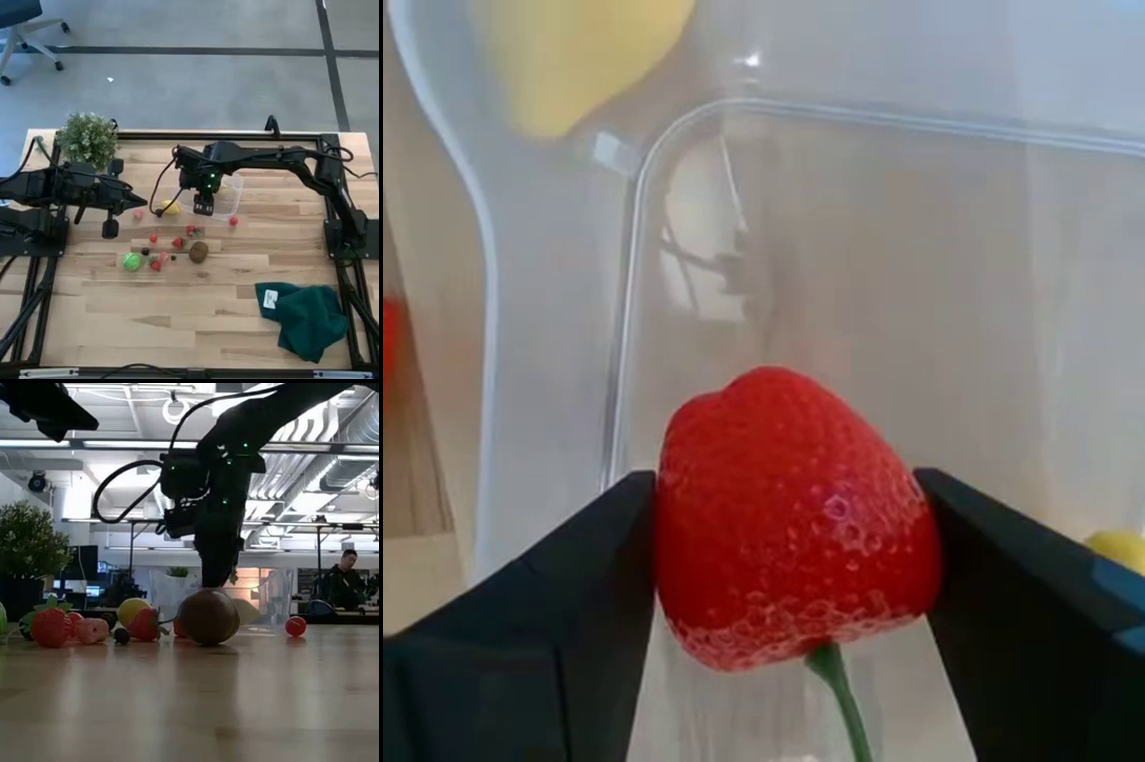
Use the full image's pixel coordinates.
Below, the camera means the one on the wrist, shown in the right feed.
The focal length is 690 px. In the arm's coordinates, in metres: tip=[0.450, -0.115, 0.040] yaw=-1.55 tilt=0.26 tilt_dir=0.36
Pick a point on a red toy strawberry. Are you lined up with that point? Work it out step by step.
Red toy strawberry: at (792, 519)
Where the gripper would land: (794, 498)
Error right in the image ~ 0.000 m
Error up in the image ~ 0.004 m
Image right, in the arm's axes = (cos(yaw), sin(yaw)) = (cos(-1.55), sin(-1.55)) = (0.021, -1.000)
Image up, in the arm's axes = (-sin(yaw), cos(yaw)) = (1.000, 0.021)
Move = error right * image right + error up * image up = 0.000 * (0.021, -1.000) + 0.004 * (1.000, 0.021) = (0.004, 0.000) m
Goal = tip + move = (0.450, -0.115) + (0.004, 0.000) = (0.454, -0.115) m
Distance to move = sqrt(0.004**2 + 0.000**2) = 0.004 m
Lined up (within 0.02 m)? 0.004 < 0.02, so yes
